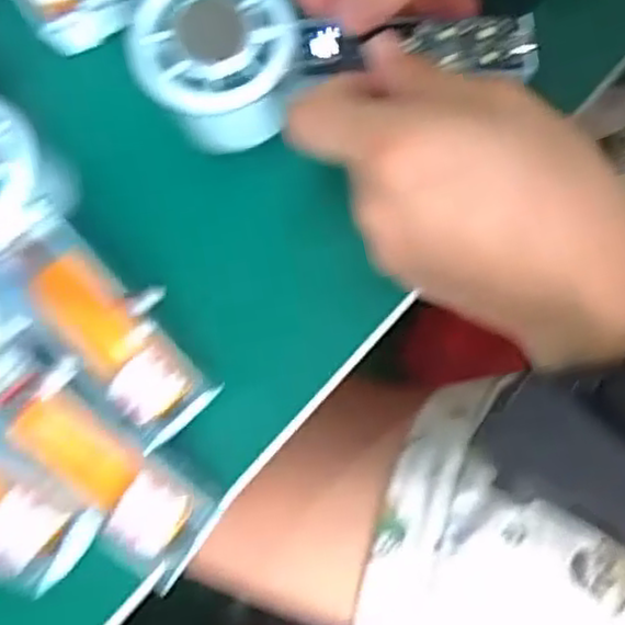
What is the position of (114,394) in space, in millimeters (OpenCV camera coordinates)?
(-70, 27, 293)

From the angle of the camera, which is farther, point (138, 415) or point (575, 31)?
point (575, 31)

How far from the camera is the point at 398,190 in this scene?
0.795 feet

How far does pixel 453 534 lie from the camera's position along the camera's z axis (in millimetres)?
431

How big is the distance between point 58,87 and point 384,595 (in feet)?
1.041

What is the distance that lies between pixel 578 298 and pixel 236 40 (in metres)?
0.156

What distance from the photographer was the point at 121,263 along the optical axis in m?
0.337

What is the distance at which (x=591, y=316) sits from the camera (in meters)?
0.235

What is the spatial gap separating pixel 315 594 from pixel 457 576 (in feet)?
0.292

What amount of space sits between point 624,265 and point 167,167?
0.202 m

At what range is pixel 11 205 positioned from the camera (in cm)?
29.2

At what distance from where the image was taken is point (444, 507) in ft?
1.439

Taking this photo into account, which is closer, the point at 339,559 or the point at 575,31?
the point at 575,31

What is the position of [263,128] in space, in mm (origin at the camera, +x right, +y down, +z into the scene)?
(-20, -79, 319)

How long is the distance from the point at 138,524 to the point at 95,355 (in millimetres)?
62

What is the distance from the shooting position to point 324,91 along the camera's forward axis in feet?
0.873

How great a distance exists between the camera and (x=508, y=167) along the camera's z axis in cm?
23.5

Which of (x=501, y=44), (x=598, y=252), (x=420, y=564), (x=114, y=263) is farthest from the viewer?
(x=420, y=564)

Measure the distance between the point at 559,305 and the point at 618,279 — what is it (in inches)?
0.81

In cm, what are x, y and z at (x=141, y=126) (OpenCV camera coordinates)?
(-7.5, -8.4, 34.1)

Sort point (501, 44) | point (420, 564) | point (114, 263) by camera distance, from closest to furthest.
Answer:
1. point (501, 44)
2. point (114, 263)
3. point (420, 564)

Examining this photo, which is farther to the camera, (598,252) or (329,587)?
(329,587)

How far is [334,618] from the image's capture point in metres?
0.475
